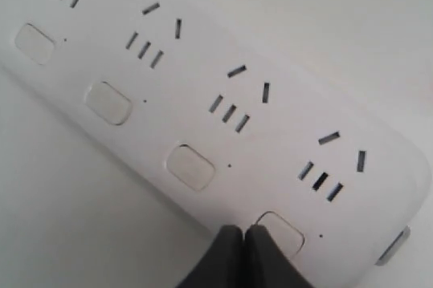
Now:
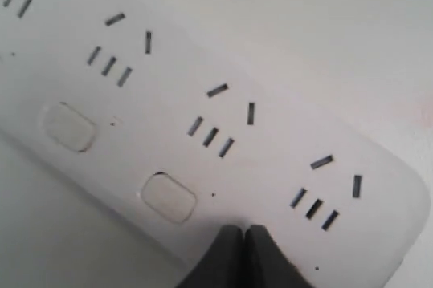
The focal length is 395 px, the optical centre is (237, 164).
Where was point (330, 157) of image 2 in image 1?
[337, 133]
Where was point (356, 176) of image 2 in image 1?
[360, 152]
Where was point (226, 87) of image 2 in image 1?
[244, 68]
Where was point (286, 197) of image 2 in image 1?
[294, 170]
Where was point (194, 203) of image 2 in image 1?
[213, 173]
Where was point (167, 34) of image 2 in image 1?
[194, 21]
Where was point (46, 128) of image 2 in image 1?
[90, 104]
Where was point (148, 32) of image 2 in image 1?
[178, 19]
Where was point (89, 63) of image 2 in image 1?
[127, 48]
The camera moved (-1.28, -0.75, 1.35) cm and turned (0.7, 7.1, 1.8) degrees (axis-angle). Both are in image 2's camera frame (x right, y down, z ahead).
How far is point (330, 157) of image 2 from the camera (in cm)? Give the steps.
In image 1: (337, 133)
Lens distortion: small
Corrected for the turn = (337, 133) rotated by (-0.7, -7.1, -1.8) degrees = (285, 136)
Parallax in x = 285 - 330 = -45 px
Pixels from centre = 285 - 237 = 48 px
Depth = (focal length * move right - pixels from centre * move ahead) / parallax = (395 * (-1.28) - 48 * 1.35) / (-45) = (-505.6 - 64.8) / (-45) = -570.4 / (-45) = 12.7 cm
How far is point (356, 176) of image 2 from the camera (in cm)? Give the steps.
In image 1: (360, 152)
Lens distortion: small
Corrected for the turn = (360, 152) rotated by (-0.7, -7.1, -1.8) degrees = (308, 154)
Parallax in x = 308 - 356 = -48 px
Pixels from centre = 308 - 237 = 71 px
Depth = (focal length * move right - pixels from centre * move ahead) / parallax = (395 * (-1.28) - 71 * 1.35) / (-48) = (-505.6 - 95.85) / (-48) = -601.45 / (-48) = 12.5 cm
